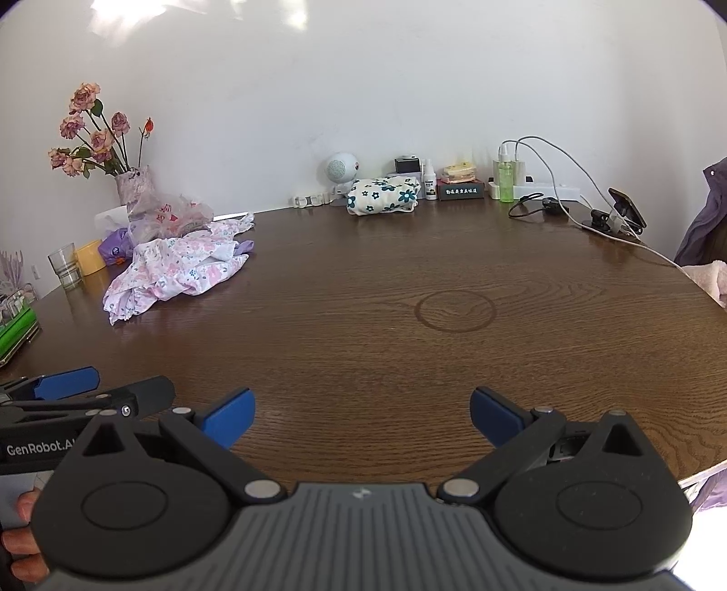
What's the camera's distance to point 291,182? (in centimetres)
87.5 cm

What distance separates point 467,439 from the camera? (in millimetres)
193 mm

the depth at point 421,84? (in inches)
27.0 in

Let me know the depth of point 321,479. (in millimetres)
182 mm

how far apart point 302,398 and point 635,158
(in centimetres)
100.9 cm

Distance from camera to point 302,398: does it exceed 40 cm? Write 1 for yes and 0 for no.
0

